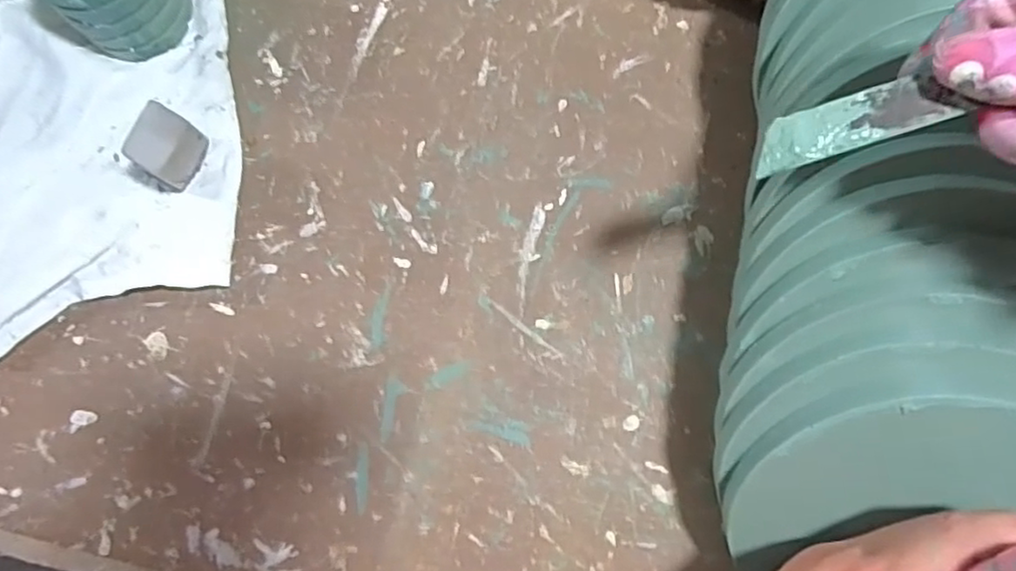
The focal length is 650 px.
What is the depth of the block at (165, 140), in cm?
33.8
